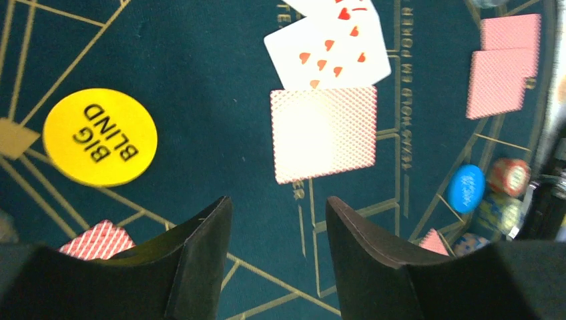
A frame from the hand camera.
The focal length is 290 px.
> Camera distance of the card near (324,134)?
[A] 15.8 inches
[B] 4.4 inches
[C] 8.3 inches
[C] 8.3 inches
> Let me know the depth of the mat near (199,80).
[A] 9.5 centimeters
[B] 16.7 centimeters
[B] 16.7 centimeters
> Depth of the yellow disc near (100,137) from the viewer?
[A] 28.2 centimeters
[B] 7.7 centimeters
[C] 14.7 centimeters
[C] 14.7 centimeters
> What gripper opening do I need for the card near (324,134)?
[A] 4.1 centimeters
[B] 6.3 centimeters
[B] 6.3 centimeters
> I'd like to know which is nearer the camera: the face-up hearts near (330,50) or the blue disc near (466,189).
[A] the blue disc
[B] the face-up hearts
[B] the face-up hearts
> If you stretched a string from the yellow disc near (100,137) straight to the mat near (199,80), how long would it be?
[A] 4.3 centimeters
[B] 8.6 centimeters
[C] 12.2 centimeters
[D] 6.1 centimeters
[D] 6.1 centimeters
